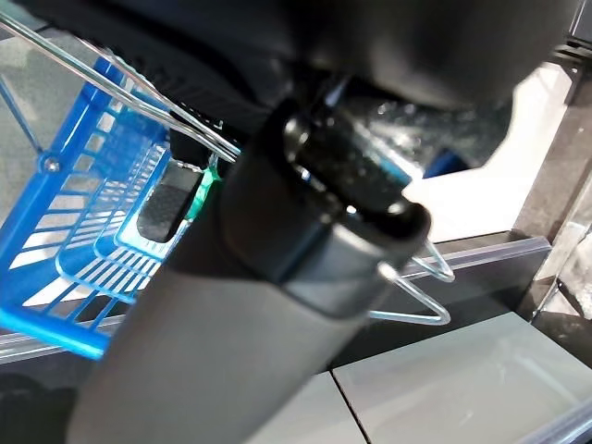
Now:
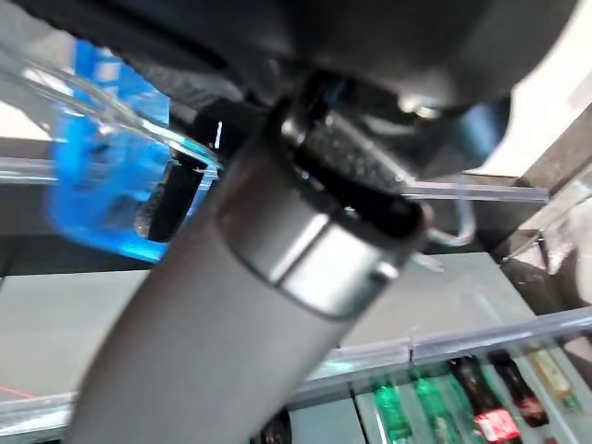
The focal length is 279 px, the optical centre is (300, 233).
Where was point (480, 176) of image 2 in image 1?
[475, 237]
